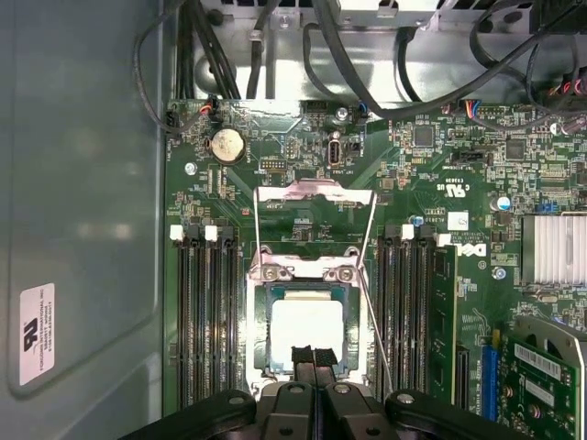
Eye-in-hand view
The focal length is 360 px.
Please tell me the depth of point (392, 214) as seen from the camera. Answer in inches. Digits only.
9.1
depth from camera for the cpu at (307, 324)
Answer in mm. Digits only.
223
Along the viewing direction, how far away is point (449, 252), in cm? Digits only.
20.3
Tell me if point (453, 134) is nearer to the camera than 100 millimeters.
No
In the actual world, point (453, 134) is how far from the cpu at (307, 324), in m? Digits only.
0.152
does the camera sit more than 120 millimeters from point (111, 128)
Yes
